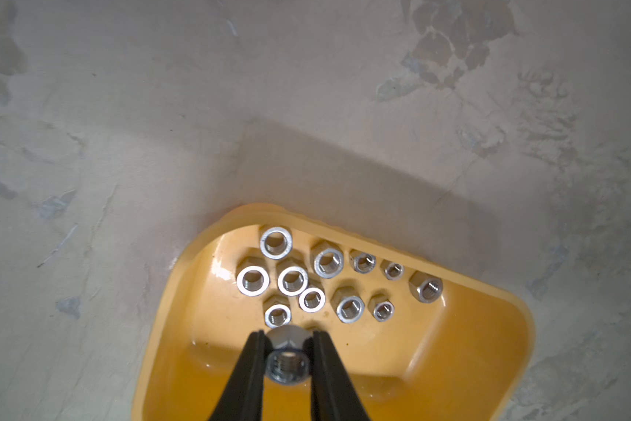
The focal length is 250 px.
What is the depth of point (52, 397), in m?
0.190
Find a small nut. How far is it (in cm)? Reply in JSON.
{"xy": [426, 284], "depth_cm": 21.3}
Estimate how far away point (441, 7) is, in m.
0.169
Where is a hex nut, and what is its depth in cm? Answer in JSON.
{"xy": [293, 278], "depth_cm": 19.5}
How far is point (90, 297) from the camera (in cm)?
17.7
